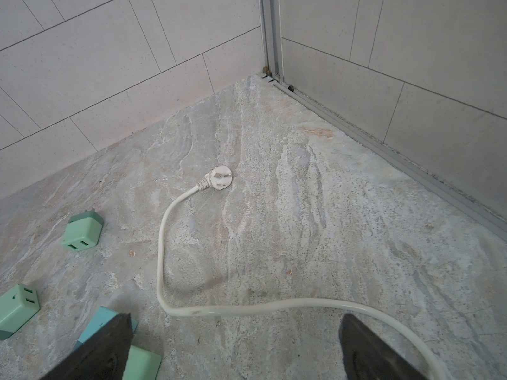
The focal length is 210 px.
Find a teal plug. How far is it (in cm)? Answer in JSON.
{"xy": [83, 228], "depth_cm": 30.0}
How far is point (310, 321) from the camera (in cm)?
18.9
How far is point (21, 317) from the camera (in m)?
0.253
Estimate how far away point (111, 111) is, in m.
0.470
